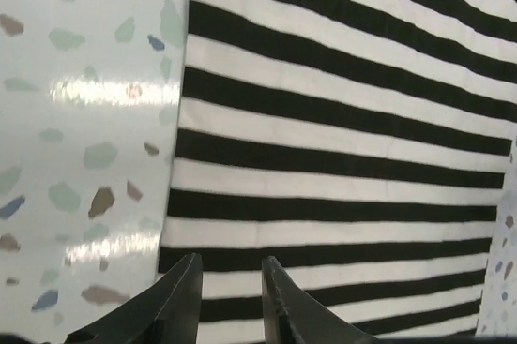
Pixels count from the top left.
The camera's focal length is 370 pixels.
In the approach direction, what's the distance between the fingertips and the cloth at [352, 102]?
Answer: around 0.175 metres
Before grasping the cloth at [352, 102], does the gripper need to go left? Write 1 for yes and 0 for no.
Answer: 0
